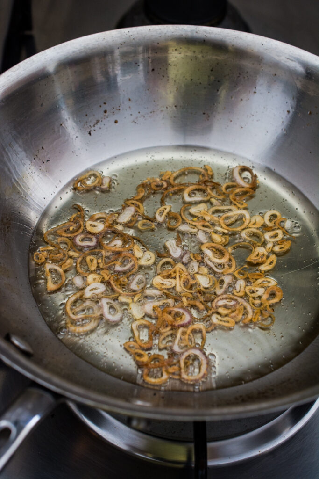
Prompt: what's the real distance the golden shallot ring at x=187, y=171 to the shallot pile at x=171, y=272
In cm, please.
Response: About 9 cm

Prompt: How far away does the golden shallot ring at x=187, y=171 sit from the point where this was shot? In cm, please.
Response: About 48 cm

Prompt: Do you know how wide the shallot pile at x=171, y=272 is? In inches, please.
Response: About 6 in

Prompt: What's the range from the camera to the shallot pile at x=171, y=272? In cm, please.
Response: About 42 cm

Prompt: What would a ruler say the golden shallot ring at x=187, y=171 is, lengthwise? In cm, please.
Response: About 3 cm

